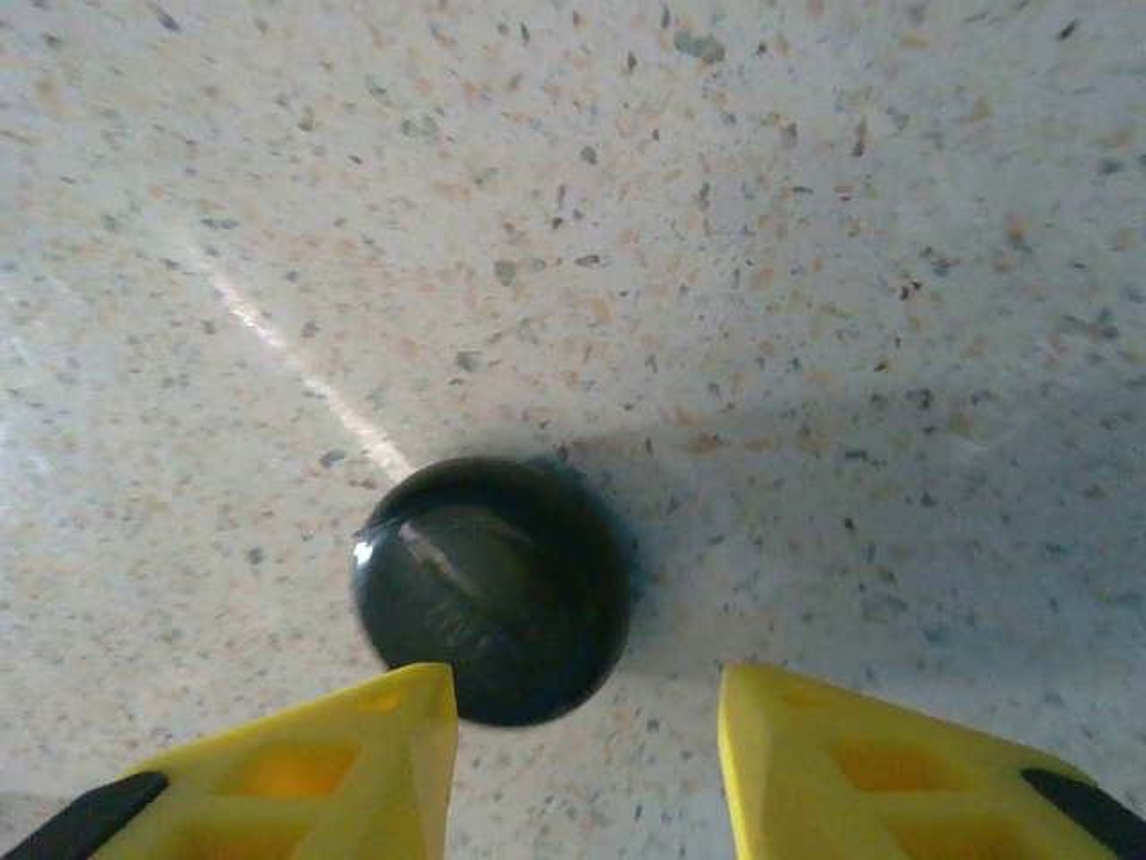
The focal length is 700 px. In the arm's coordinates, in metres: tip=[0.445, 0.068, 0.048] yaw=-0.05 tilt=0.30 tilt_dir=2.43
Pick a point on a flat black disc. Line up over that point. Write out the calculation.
Flat black disc: at (493, 584)
Spot straight below the gripper: (612, 628)
Offset right in the picture ≈ -0.017 m
Offset up in the picture ≈ 0.007 m
Picture right, in the arm's axes = (cos(yaw), sin(yaw)) = (cos(-0.05), sin(-0.05)) = (0.999, -0.050)
Picture up, in the arm's axes = (-sin(yaw), cos(yaw)) = (0.050, 0.999)
Move = offset right × picture right + offset up × picture up = -0.017 × (0.999, -0.050) + 0.007 × (0.050, 0.999) = (-0.017, 0.008) m
New position = tip + move = (0.445, 0.068) + (-0.017, 0.008) = (0.428, 0.076) m
Length of the move = √((-0.017)² + 0.008²) = 0.019 m
Lined up to begin with (within 0.02 m)? 0.019 < 0.02, so yes
